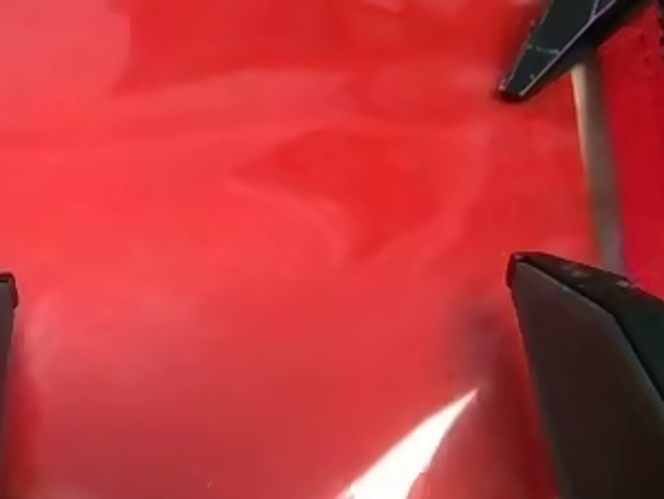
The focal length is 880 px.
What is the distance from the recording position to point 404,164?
16.7 cm

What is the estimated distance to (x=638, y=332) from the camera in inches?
3.97

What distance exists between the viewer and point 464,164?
167 mm

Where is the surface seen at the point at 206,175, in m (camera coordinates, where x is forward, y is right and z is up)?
(0.163, -0.024, 0.014)

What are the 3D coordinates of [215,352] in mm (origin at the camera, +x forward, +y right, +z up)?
(141, -19, -17)

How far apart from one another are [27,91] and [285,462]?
0.094 metres

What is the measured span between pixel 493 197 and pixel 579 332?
0.057 metres

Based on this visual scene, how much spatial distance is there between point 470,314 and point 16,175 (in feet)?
0.287

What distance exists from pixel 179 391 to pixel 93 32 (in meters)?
0.088

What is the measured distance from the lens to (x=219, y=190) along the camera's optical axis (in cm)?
16.1

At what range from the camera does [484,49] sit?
0.600ft

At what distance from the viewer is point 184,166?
0.165m

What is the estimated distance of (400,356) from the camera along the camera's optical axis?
0.144 m

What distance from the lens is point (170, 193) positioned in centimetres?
16.0

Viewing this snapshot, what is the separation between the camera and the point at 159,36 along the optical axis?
18.4 cm

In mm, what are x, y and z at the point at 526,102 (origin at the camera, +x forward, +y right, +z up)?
(171, 36, 28)

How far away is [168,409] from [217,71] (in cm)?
7.6

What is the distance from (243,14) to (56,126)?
0.049 metres
